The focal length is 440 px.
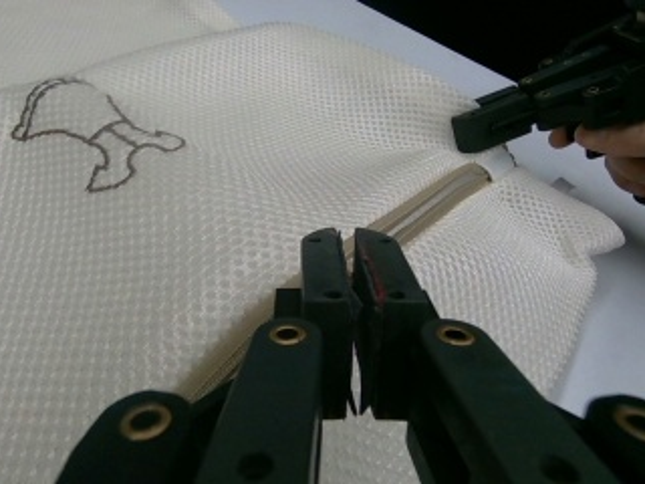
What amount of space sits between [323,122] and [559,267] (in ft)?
0.485

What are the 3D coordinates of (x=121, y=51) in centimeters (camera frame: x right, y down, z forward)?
(-14.2, -13.5, 30.2)

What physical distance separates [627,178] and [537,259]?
0.115 metres

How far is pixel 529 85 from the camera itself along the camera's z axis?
0.803 ft

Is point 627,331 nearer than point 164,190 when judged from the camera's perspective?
No

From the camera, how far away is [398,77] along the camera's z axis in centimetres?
26.3

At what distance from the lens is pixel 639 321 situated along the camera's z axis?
276 mm

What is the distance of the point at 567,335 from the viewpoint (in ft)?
0.657

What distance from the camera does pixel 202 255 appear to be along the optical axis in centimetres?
16.2

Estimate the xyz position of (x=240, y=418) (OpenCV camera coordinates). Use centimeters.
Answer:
(-1.0, 2.3, 5.5)

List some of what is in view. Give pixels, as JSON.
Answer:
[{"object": "zipper", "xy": [424, 206]}, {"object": "bag", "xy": [77, 281]}]

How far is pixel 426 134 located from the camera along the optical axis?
0.258 m

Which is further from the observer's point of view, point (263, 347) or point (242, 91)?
point (242, 91)

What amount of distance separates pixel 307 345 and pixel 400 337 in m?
0.019

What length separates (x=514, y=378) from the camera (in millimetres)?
63

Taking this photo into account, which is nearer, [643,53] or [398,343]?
[398,343]

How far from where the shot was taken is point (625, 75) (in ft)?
0.715

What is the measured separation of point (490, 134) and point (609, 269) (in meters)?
0.137
